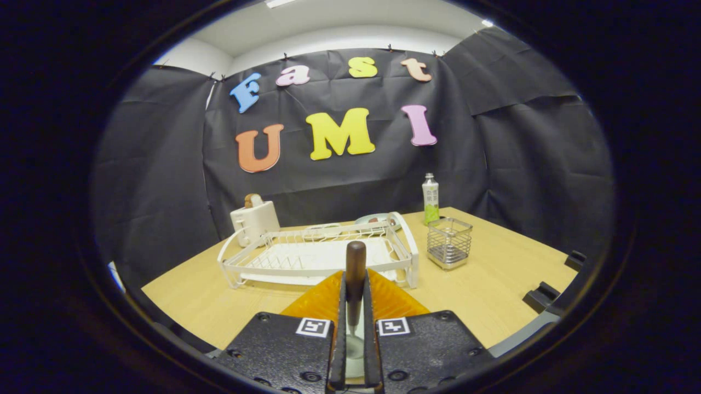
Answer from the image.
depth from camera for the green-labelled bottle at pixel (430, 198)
About 23.5 inches.
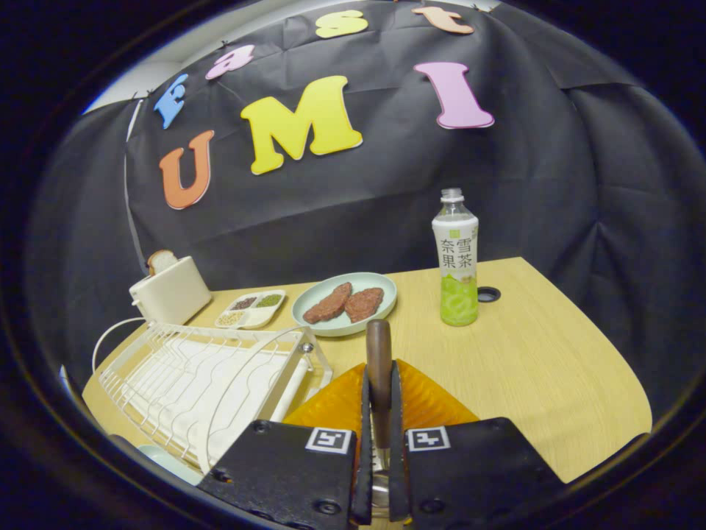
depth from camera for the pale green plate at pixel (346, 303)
About 17.0 inches.
